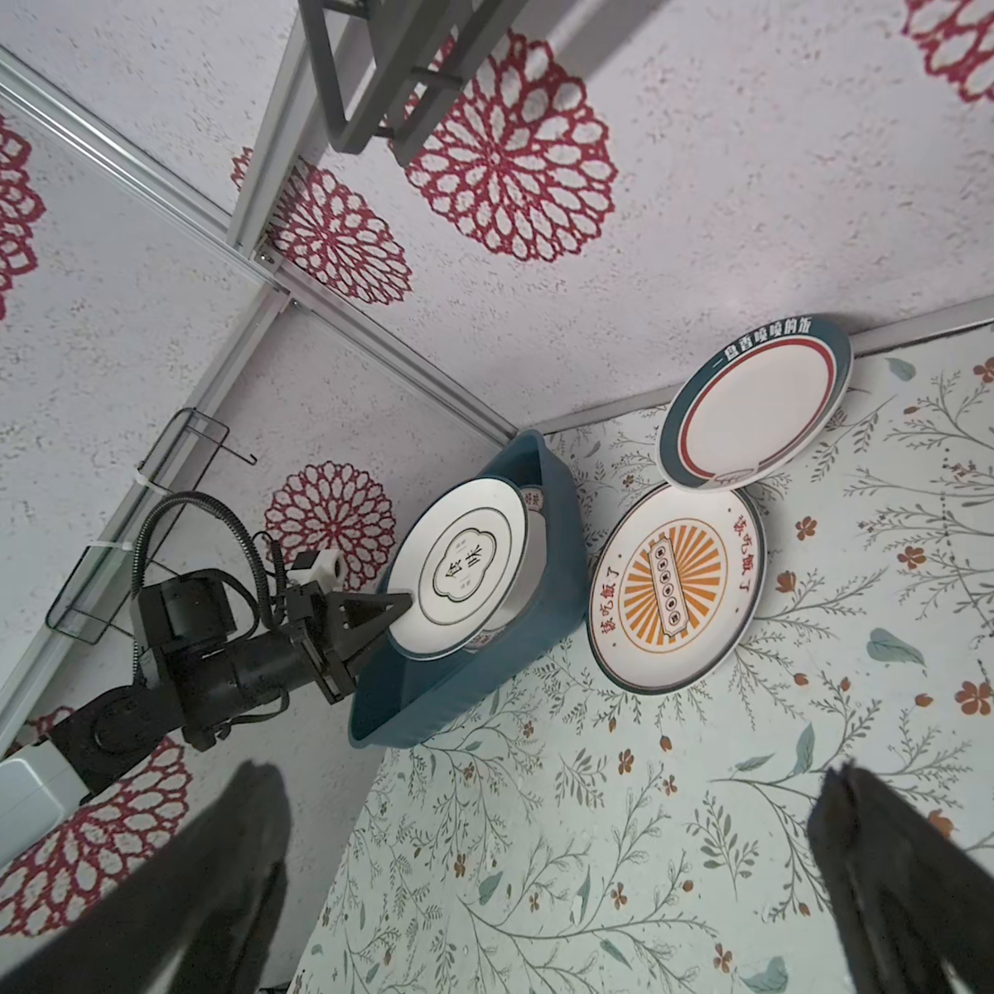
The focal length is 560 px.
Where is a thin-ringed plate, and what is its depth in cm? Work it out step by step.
Pixel: (677, 581)
Edges: (663, 692), (688, 490)
Span in pixels = sqrt((688 - 663)^2 + (692 - 490)^2) = 204 px
Physical span ≈ 16.4 cm
Depth = focal length * physical span / span in pixels = 560 * 16.4 / 204 = 45.0 cm
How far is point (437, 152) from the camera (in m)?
0.481
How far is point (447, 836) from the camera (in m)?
0.539
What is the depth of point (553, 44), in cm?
37.0
